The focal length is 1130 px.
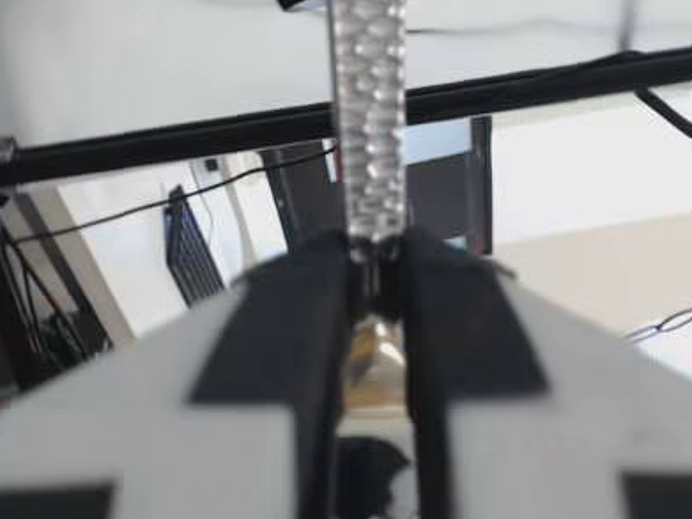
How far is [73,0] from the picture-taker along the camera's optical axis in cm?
84.0

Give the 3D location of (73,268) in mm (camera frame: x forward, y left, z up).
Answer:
(923, 220, -7)

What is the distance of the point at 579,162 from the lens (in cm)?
280.3

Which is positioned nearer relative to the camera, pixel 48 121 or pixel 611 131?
pixel 48 121

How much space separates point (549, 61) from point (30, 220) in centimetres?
41.7

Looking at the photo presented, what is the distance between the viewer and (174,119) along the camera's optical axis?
2.743ft

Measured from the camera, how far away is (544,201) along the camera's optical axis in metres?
2.839

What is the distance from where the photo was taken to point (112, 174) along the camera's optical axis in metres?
0.794

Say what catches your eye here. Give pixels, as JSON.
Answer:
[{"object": "hammered handle", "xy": [369, 50]}]

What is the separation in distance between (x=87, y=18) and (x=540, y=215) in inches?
83.77

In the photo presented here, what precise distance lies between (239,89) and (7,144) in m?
0.169

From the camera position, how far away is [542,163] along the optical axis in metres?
2.796

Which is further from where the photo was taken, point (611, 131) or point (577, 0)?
point (611, 131)

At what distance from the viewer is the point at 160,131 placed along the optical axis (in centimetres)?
79.5

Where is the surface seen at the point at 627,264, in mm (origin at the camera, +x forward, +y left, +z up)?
(3175, -795, -15)

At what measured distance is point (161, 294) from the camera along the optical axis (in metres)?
1.160
